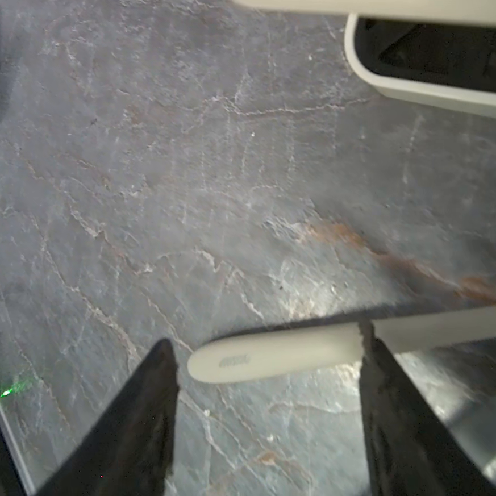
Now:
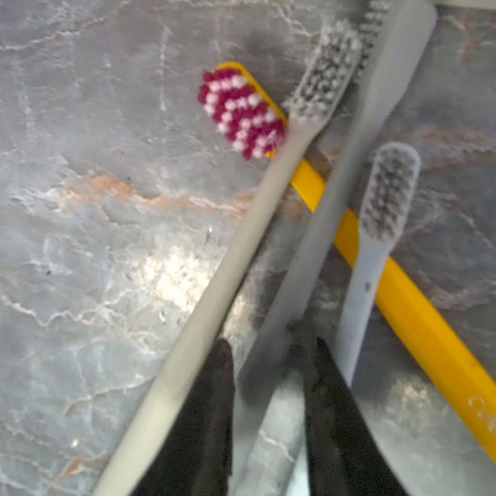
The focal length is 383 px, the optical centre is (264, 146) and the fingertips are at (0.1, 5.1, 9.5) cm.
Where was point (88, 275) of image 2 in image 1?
[312, 300]
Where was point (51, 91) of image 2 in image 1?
[312, 147]
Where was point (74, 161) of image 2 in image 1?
[319, 205]
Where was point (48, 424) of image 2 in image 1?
[253, 411]
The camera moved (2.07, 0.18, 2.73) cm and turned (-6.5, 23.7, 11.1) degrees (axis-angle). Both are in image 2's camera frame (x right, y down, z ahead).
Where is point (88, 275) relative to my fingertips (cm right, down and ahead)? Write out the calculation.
Same point in image 1: (312, 300)
Lens distortion: small
With the camera's turn undone = (312, 300) rotated by (6.5, -23.7, -11.1) degrees = (177, 257)
Disparity in x = 177 - 88 = 89 px
Pixels from centre = 177 - 264 = -87 px
Depth = (focal length * move right - pixels from centre * move ahead) / disparity = (383 * 2.07 - (-87) * 2.73) / 89 = (792.81 - (-237.51)) / 89 = 1030.32 / 89 = 11.6 cm
Right of the camera ≈ -5.4 cm
Down from the camera ≈ 3.7 cm
From the fingertips = (right, down, depth) - fingertips = (-5.4, 3.7, 11.6) - (0.1, 5.1, 9.5) = (-5.5, -1.4, 2.1) cm
Is that point where the fingertips would close? no
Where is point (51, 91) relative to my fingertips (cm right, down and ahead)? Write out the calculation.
Same point in image 1: (312, 147)
Lens distortion: small
With the camera's turn undone = (312, 147) rotated by (6.5, -23.7, -11.1) degrees = (146, 109)
Disparity in x = 146 - 51 = 95 px
Pixels from centre = 146 - 264 = -118 px
Depth = (focal length * move right - pixels from centre * move ahead) / disparity = (383 * 2.07 - (-118) * 2.73) / 95 = (792.81 - (-322.14)) / 95 = 1114.95 / 95 = 11.7 cm
Right of the camera = (x - centre x) * depth / focal length = (51 - 264) * 11.7 / 383 = -6.5 cm
Down from the camera = (y - centre y) * depth / focal length = (91 - 146) * 11.7 / 383 = -1.7 cm
From the fingertips = (right, down, depth) - fingertips = (-6.5, -1.7, 11.7) - (0.1, 5.1, 9.5) = (-6.6, -6.8, 2.2) cm
Is that point where the fingertips would close? no
